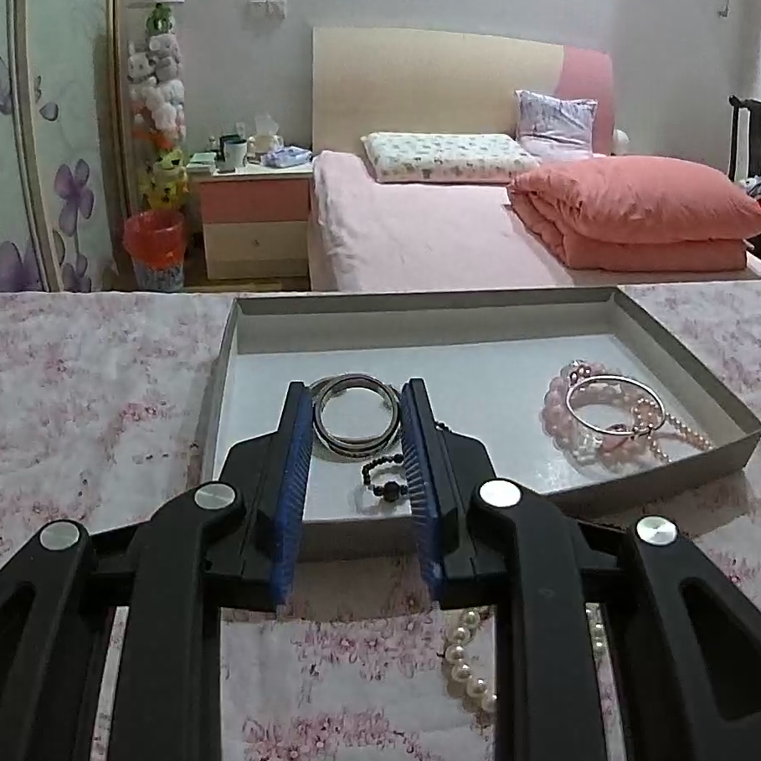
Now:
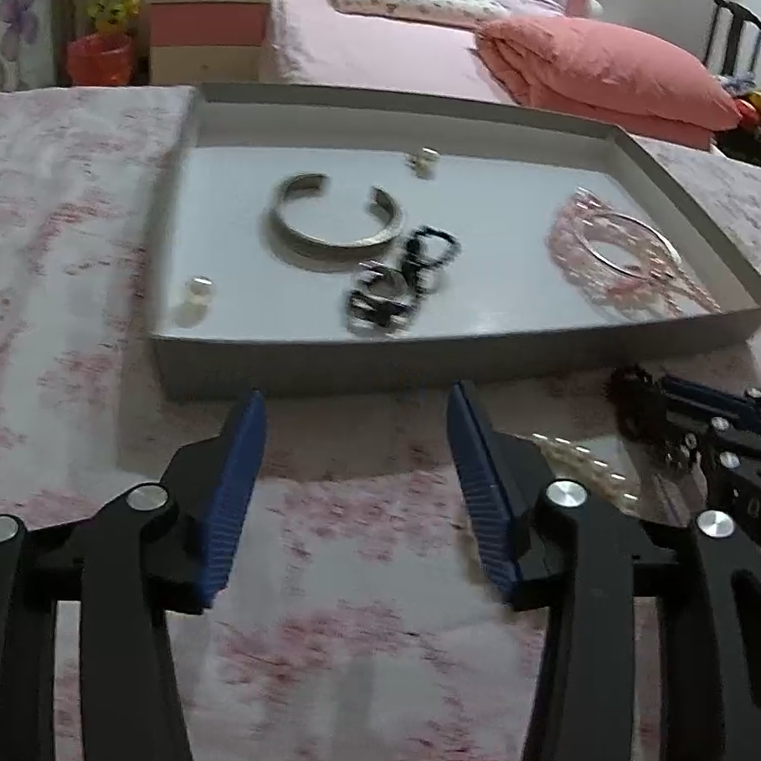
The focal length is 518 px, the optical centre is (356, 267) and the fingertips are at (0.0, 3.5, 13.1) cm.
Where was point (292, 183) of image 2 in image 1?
[318, 385]
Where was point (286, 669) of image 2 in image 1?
[296, 753]
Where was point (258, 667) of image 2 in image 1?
[274, 751]
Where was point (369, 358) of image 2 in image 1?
[374, 530]
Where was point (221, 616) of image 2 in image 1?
[250, 714]
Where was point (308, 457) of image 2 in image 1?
[323, 605]
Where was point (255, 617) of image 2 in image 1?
[275, 716]
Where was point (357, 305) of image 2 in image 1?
[367, 484]
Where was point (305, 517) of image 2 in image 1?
[319, 648]
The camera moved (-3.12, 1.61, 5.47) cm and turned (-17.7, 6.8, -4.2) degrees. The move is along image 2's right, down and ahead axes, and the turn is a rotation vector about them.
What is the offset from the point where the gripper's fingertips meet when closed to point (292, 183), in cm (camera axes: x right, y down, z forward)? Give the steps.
Match in image 1: (318, 385)
Lens distortion: small
Corrected for the turn = (318, 385) rotated by (17.7, -6.8, 4.2) degrees = (254, 218)
Shift in x = 254 − 292 = -38 px
Pixels from centre = 254 − 356 = -102 px
Depth = (focal length × move right − pixels from centre × move ahead) / shift = (518 × (-3.12) − (-102) × 5.47) / (-38) = (-1616.16 − (-557.94)) / (-38) = -1058.22 / (-38) = 27.8 cm
Right of the camera = (x − centre x) × depth / focal length = (292 − 356) × 27.8 / 518 = -3.4 cm
Down from the camera = (y − centre y) × depth / focal length = (183 − 267) × 27.8 / 518 = -4.5 cm
From the fingertips = (right, down, depth) − fingertips = (-3.4, -4.5, 27.8) − (0.0, 3.5, 13.1) = (-3.4, -8.0, 14.7) cm
If I closed now, would that point be between the fingertips? no
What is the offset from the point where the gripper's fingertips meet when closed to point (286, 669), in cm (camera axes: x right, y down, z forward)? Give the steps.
Match in image 1: (296, 753)
Lens distortion: too large to triangulate
Estimated depth ≈ 11.2 cm
Right of the camera ≈ -2.0 cm
Down from the camera ≈ 11.3 cm
From the fingertips = (right, down, depth) − fingertips = (-2.0, 11.3, 11.2) − (0.0, 3.5, 13.1) = (-2.0, 7.8, -1.9) cm
If I closed now, would that point be between the fingertips? no
